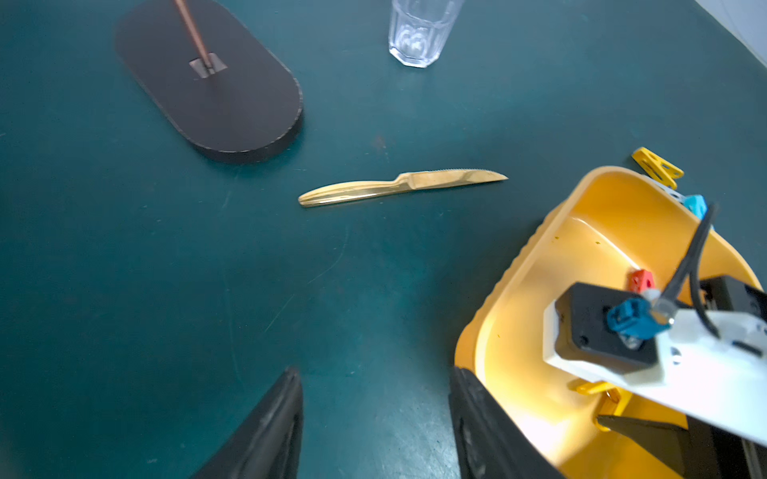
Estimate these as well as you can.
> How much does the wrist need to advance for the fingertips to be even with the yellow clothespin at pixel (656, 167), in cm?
roughly 25.1 centimeters
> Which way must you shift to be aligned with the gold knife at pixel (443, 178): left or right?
right
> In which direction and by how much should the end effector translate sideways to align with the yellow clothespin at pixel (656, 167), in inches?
right by 12.8 inches
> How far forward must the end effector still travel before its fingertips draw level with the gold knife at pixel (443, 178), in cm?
roughly 21.1 centimeters
